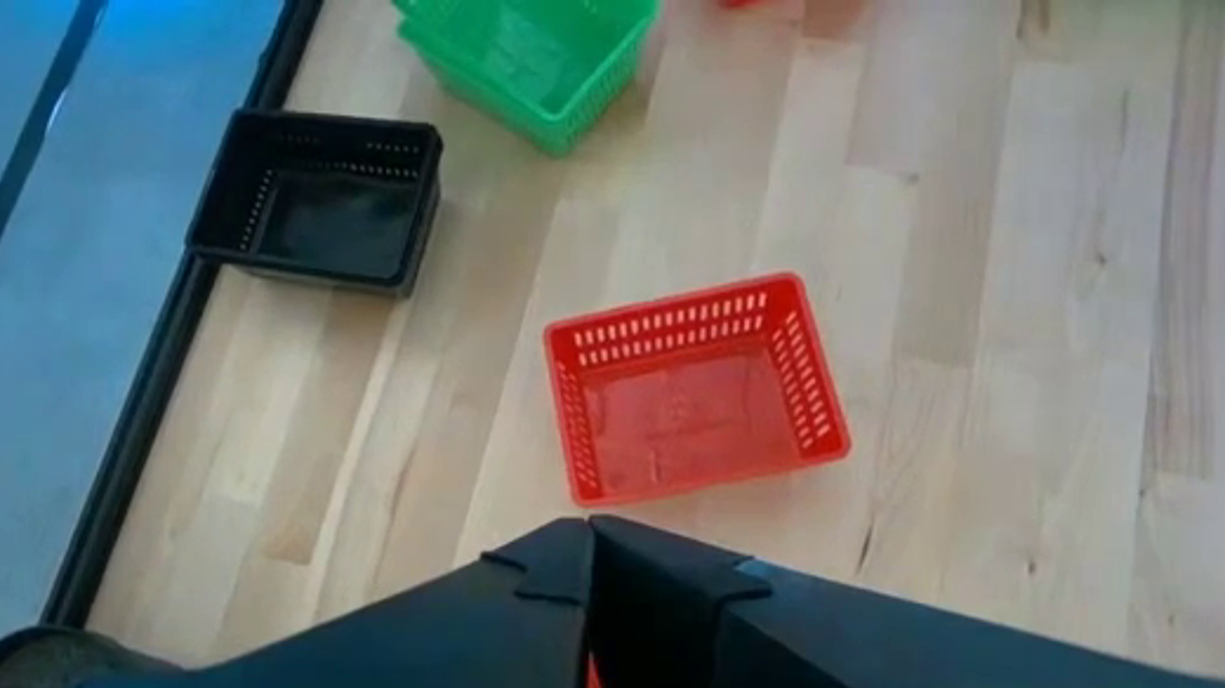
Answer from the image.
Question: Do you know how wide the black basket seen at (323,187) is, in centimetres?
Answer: Looks like 16.1 centimetres.

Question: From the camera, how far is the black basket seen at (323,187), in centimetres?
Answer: Somewhere near 57.0 centimetres.

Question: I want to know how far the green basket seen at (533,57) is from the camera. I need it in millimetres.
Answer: It's 588 millimetres away.

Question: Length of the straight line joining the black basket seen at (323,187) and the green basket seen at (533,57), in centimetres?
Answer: Approximately 19.1 centimetres.

